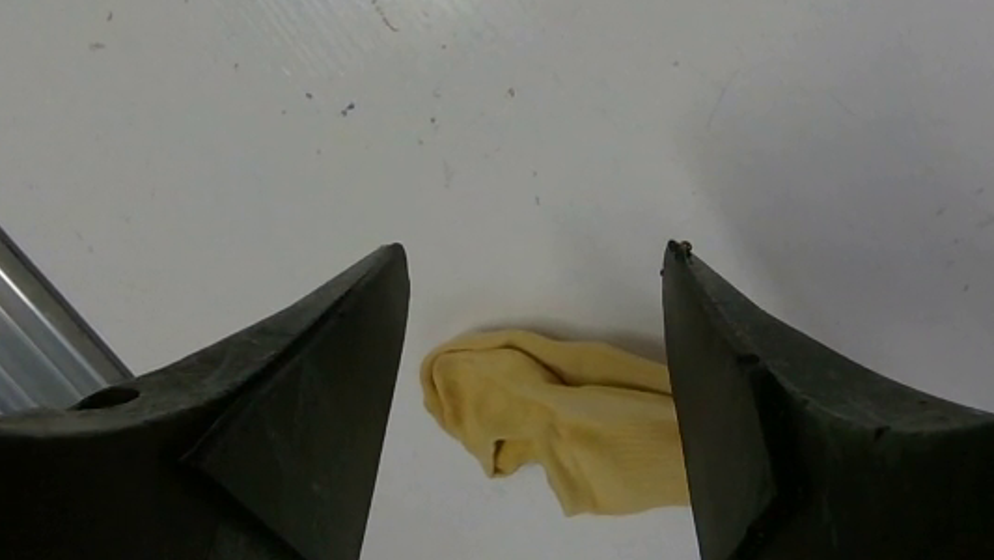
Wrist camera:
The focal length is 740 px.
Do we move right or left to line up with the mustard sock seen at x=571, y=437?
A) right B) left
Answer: A
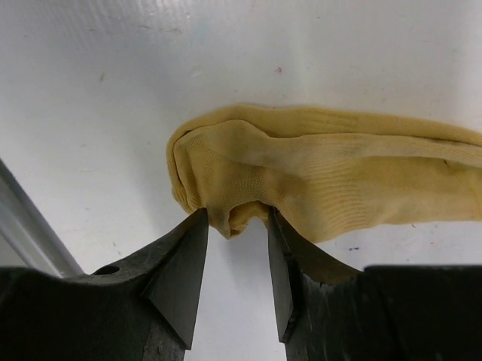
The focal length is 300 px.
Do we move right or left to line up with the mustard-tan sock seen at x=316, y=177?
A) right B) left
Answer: A
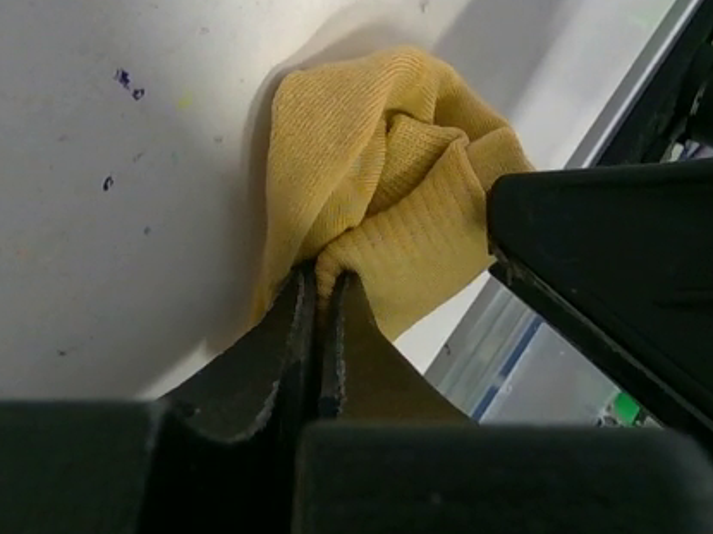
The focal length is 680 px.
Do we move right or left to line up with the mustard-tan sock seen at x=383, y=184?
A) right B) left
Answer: A
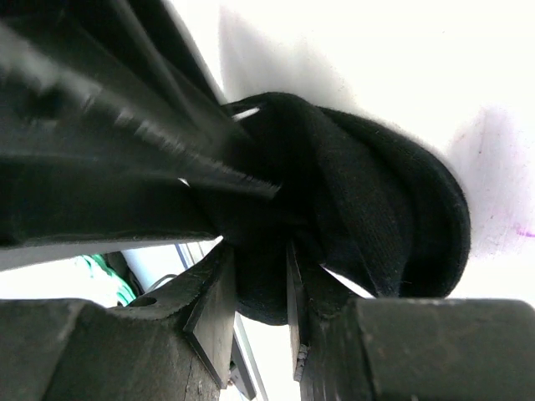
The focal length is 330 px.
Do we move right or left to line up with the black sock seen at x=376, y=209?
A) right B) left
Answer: A
